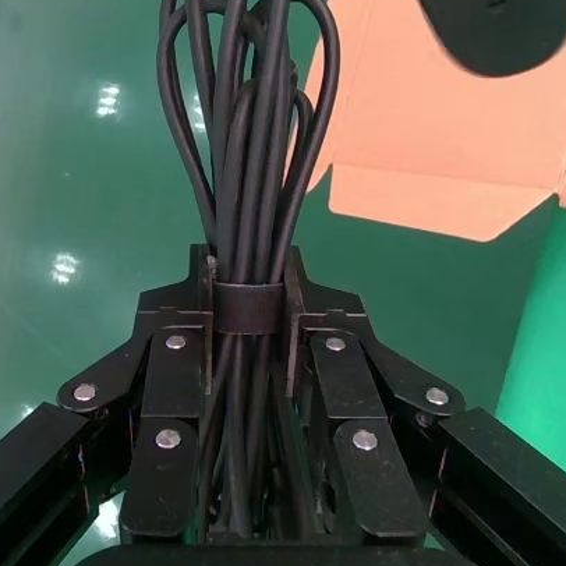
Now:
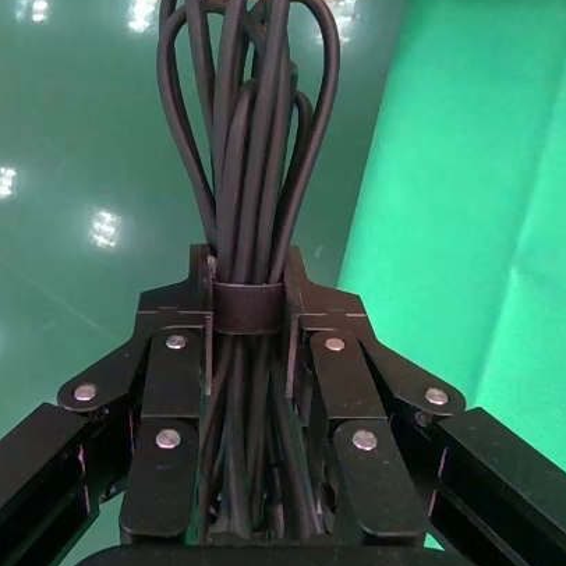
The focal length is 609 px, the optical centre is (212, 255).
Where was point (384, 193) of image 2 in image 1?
[522, 419]
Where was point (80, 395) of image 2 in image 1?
on the gripper
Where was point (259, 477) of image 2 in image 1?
moved
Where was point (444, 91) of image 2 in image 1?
out of view
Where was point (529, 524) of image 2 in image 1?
on the gripper
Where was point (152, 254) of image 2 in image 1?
hidden
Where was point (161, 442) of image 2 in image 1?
on the gripper
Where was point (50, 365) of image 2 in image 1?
hidden
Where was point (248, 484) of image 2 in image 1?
moved
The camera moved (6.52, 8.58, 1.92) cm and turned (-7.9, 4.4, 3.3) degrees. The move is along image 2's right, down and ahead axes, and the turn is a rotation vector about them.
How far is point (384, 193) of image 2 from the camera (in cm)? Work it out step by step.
Same point in image 1: (522, 419)
Lens distortion: small
With the camera's turn undone = (522, 419) rotated by (7.9, -4.4, -3.3) degrees = (464, 312)
Disparity in y = 312 − 193 = 119 px
Pixels from centre = 312 − 255 = 57 px
Depth = (focal length × move down − pixels from centre × move ahead) / disparity = (609 × 8.58 − 57 × 1.92) / 119 = (5225.22 − 109.44) / 119 = 5115.78 / 119 = 43.0 cm
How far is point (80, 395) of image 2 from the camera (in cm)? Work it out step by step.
Same point in image 1: it moves with the camera, so can't triangulate
Depth ≈ 10.9 cm
